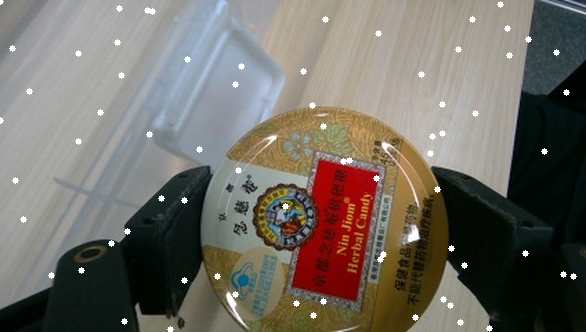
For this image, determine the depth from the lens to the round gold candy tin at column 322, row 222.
approximately 7.9 centimeters
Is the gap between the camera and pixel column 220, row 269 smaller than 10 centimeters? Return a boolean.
true
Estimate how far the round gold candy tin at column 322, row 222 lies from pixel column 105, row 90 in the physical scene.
approximately 21.5 centimeters
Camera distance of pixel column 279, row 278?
approximately 7.8 centimeters
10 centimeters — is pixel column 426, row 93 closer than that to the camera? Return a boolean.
false
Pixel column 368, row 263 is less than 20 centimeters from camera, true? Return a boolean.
true
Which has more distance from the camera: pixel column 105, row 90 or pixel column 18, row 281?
pixel column 105, row 90
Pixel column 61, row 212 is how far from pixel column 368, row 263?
approximately 20.8 centimeters
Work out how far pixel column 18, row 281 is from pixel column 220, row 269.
approximately 18.8 centimeters
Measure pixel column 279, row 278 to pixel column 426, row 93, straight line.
approximately 20.6 centimeters
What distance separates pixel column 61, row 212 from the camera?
approximately 19.6 centimeters
